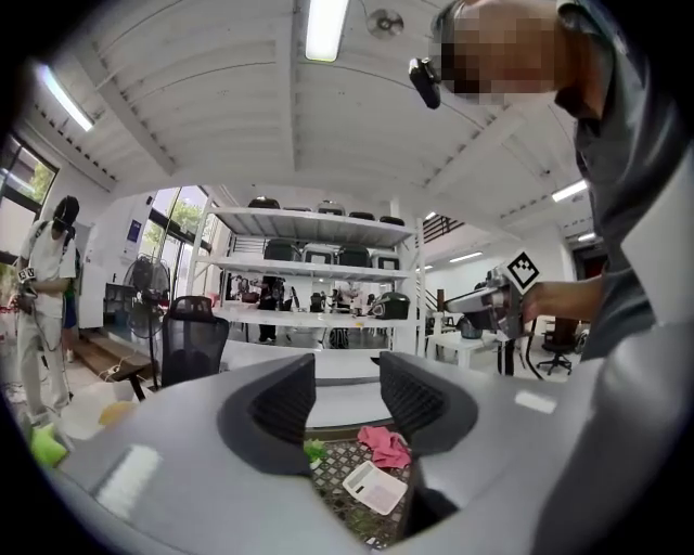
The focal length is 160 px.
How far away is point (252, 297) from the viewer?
2.697 meters

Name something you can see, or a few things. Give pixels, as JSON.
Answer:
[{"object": "cloth", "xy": [384, 446]}]

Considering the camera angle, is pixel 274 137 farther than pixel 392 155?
No

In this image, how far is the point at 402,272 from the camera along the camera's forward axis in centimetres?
137.7

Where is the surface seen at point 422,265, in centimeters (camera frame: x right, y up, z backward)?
(66.6, 9.9, -142.3)

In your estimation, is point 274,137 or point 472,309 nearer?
point 472,309

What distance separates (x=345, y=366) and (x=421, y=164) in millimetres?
2475

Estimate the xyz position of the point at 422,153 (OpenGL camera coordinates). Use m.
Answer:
(0.875, 1.480, -1.604)

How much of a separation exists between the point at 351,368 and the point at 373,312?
53.0 centimetres

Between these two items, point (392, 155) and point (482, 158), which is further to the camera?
point (392, 155)

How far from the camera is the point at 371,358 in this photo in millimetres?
1448

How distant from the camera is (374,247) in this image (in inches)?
79.61

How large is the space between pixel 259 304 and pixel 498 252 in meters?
6.202

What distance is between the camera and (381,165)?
188.3 cm

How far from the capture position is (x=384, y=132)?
139.0 centimetres

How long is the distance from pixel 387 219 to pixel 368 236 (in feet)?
0.924

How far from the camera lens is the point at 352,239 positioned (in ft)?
5.847

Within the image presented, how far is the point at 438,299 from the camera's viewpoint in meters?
4.323
